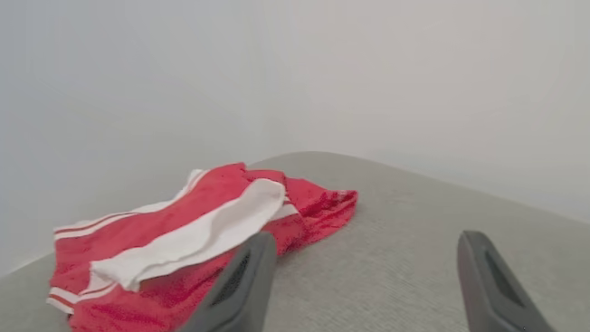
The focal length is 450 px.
distance from camera to the surface at (76, 243) (inches) ... 16.0
the surface at (443, 7) distance from viewpoint (inches) ... 19.7
distance to the surface at (21, 3) minus distance to the surface at (542, 177) (inches) ... 10.6
the surface at (215, 148) distance from viewpoint (inches) ... 39.2
